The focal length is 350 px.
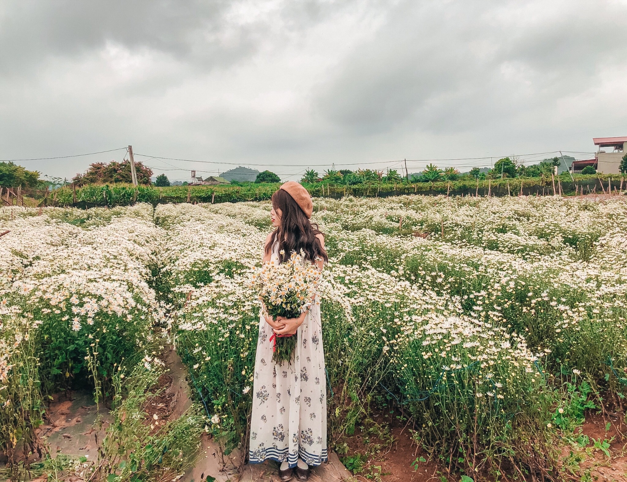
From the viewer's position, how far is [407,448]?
10.6 ft

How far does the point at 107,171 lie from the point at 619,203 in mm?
59034

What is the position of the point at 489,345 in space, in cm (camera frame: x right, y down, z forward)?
(160, 94, 316)

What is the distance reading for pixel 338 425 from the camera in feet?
10.5

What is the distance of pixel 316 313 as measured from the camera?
275 centimetres

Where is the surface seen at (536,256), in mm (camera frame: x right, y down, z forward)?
(4551, 325, 7137)

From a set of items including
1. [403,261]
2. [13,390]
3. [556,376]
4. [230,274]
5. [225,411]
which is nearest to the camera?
[13,390]

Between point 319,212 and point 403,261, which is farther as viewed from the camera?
point 319,212

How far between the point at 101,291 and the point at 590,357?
512cm

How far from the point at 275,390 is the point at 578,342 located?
3.52m

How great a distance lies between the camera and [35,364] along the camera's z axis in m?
2.79

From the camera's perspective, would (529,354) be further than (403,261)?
No

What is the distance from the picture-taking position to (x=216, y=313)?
349cm

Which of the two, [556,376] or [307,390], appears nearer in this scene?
[307,390]

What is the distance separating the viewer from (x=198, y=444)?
272cm

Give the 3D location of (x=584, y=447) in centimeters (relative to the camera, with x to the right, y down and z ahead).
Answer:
(239, 182, 309)

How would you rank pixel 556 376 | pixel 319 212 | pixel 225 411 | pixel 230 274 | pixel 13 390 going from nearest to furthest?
pixel 13 390
pixel 225 411
pixel 556 376
pixel 230 274
pixel 319 212

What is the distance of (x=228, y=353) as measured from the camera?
305cm

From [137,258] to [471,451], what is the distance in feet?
19.9

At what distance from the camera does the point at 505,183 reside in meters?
33.7

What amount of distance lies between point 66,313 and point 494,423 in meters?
3.85

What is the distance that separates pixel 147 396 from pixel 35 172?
244ft

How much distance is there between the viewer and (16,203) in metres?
23.1
